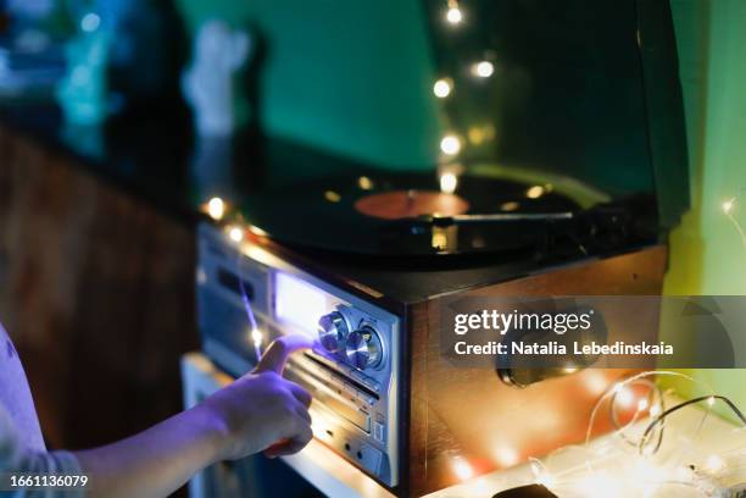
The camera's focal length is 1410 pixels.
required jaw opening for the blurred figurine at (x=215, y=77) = 0.07 m
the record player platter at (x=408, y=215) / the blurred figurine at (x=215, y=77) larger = The record player platter
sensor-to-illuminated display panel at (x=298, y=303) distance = 1.18 m
